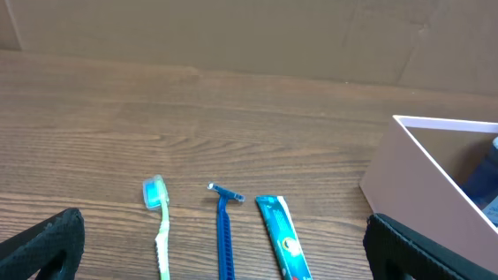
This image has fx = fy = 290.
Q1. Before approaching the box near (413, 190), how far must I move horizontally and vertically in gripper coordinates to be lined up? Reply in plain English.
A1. The alignment correction needed for the box near (413, 190) in the gripper's own frame is 16.9 cm to the right and 9.7 cm down.

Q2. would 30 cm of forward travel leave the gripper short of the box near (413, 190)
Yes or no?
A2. no

